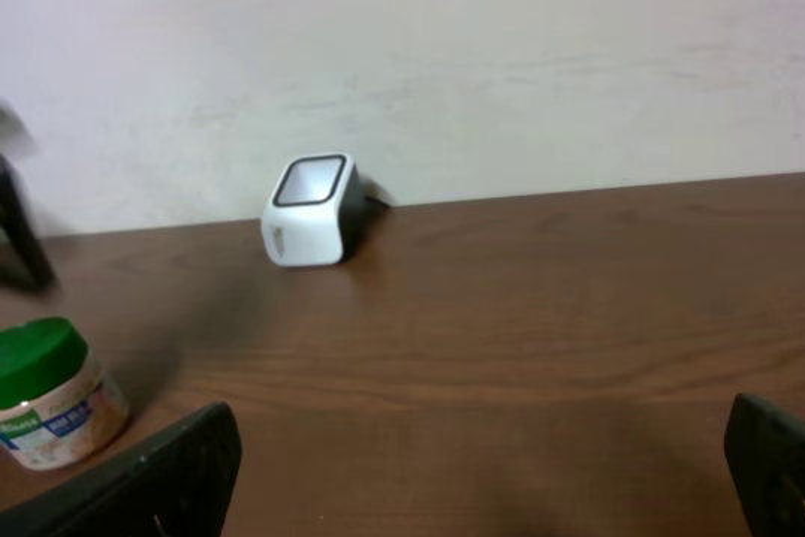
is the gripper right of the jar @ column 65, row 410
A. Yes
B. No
A.

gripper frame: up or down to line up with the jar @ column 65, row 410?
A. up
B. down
B.

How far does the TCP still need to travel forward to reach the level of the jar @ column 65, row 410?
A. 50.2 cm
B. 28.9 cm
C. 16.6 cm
C.

